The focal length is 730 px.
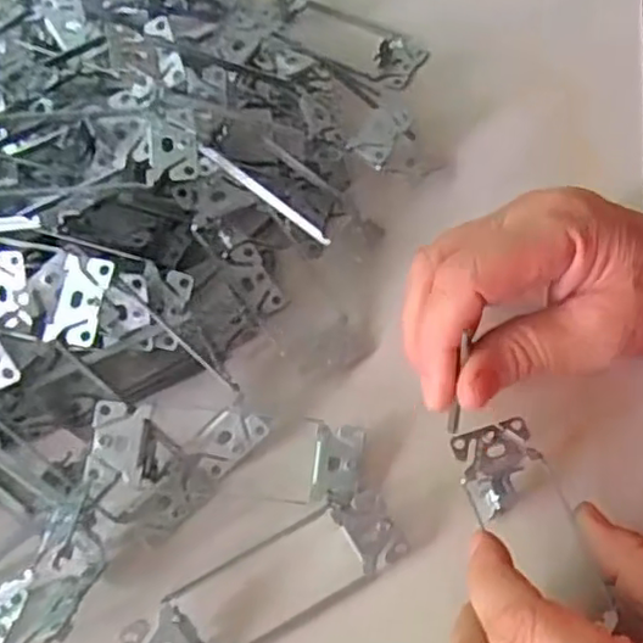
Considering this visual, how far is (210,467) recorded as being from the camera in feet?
1.085

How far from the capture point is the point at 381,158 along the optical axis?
1.223 ft

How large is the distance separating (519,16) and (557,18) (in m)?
0.023

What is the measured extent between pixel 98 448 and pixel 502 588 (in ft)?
0.563

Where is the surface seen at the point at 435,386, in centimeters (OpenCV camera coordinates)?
(4.3, 2.4, 26.0)

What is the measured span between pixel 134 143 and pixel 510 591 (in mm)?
250

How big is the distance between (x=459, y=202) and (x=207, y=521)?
0.199 metres

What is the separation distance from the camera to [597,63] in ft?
1.337

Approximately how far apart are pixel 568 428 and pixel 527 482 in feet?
0.106

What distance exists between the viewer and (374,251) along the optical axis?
0.371 meters

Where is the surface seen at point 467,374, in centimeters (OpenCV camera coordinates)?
(5.3, 1.9, 25.5)

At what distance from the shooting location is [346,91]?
40.9 centimetres

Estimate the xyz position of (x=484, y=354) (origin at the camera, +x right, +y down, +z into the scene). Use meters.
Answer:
(0.059, 0.012, 0.256)

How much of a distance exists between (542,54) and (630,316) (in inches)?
8.80

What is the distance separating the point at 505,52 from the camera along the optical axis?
1.395 ft

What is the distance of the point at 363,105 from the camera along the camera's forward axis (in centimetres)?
40.8

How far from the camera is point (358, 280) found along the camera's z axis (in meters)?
0.364

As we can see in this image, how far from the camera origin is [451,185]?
0.386 metres
